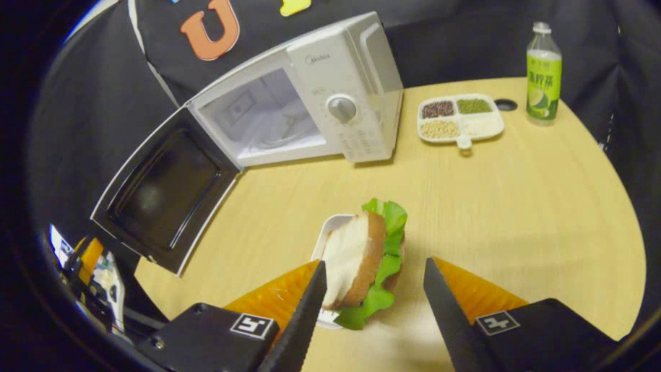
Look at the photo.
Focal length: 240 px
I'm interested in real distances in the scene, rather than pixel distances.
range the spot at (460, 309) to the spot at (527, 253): 0.179 m
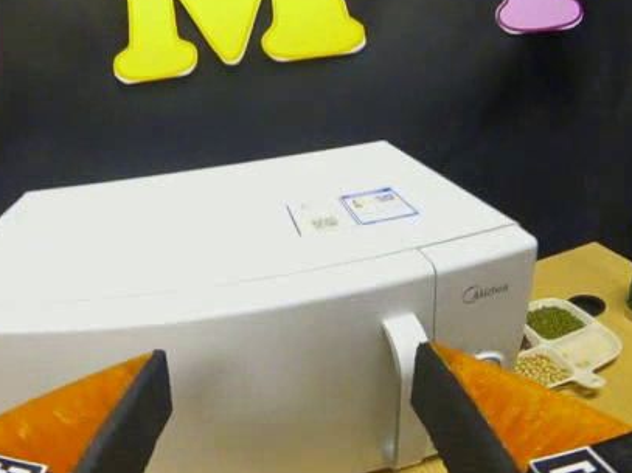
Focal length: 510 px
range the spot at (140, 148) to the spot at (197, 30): 0.189 m
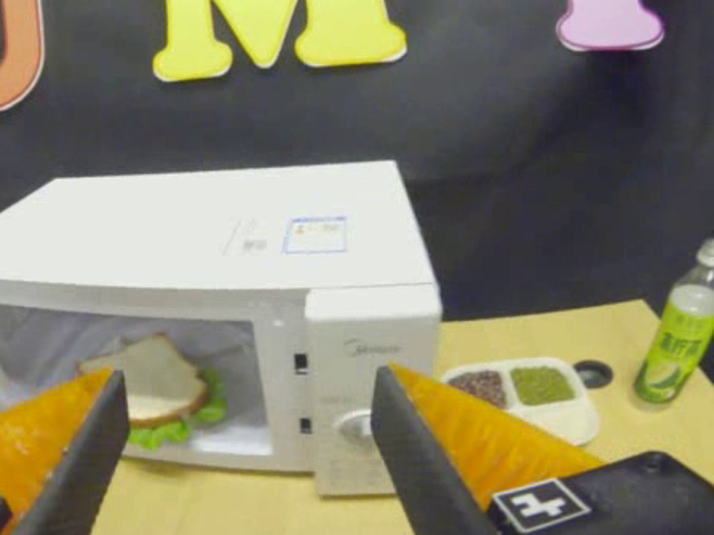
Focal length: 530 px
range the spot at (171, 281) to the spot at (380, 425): 0.233 m
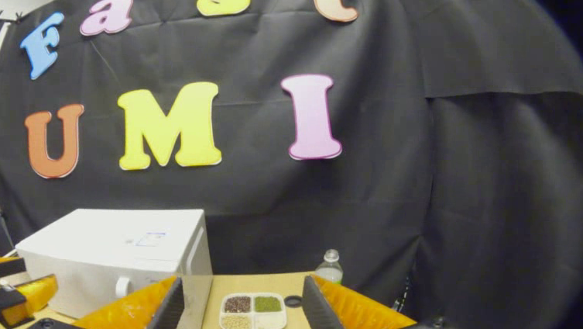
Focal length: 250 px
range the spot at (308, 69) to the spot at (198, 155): 0.485 m
